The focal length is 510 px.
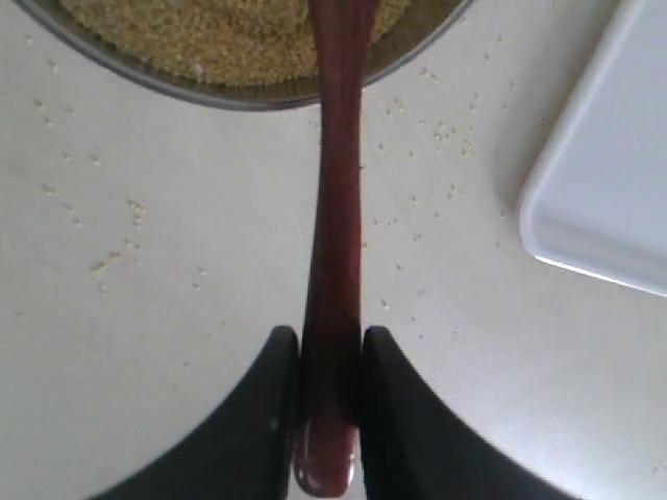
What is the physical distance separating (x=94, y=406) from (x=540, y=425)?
258 millimetres

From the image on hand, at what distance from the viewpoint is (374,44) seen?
0.139 metres

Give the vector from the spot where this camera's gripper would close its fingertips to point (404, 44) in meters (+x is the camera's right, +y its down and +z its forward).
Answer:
(0.020, -0.081, 0.017)

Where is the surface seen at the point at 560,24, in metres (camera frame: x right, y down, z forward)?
(0.095, -0.084, 0.214)

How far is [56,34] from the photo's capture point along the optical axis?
0.110m

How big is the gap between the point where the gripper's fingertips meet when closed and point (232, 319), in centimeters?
11.4

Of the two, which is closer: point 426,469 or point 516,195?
point 426,469

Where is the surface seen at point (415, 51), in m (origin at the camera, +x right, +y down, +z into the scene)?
(0.022, -0.047, 0.137)

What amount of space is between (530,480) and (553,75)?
0.657 ft

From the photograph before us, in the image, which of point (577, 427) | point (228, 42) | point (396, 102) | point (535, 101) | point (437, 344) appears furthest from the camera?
point (577, 427)

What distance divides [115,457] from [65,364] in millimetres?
57

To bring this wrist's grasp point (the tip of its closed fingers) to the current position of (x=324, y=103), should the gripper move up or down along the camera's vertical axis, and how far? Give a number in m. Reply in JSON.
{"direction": "up", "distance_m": 0.058}

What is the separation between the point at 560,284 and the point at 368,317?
0.364ft

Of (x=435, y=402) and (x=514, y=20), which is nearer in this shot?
(x=435, y=402)

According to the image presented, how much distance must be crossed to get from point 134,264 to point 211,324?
43mm

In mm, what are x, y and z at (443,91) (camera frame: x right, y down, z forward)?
(46, -56, 211)

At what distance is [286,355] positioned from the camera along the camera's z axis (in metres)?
0.099

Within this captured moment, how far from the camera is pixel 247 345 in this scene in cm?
23.3

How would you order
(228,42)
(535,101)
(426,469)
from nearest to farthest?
(426,469), (228,42), (535,101)

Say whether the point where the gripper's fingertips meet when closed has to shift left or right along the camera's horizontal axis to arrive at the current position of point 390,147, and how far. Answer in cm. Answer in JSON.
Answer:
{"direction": "right", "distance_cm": 2.5}

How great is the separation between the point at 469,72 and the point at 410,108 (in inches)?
1.13

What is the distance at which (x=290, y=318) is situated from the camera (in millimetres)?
235

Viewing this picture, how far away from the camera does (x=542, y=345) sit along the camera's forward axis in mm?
295

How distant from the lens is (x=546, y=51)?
21.8 centimetres

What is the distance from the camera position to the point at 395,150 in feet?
0.707

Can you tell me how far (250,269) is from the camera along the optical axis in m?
0.218
